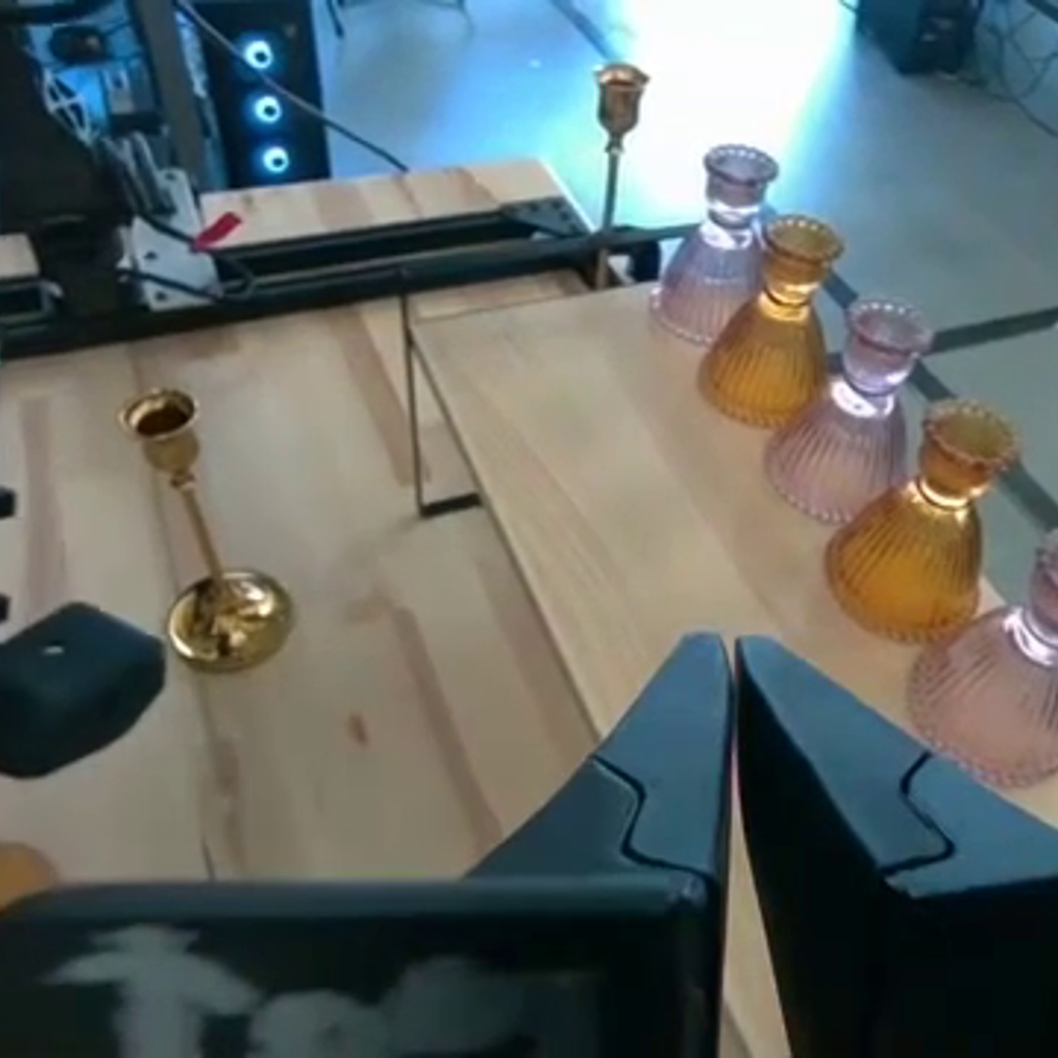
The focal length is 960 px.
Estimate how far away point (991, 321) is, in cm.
234.1
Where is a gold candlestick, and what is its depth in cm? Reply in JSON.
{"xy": [230, 615], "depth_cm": 52.8}
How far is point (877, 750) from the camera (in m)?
0.076
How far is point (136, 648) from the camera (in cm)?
34.4
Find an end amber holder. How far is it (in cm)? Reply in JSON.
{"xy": [909, 545], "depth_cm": 39.6}
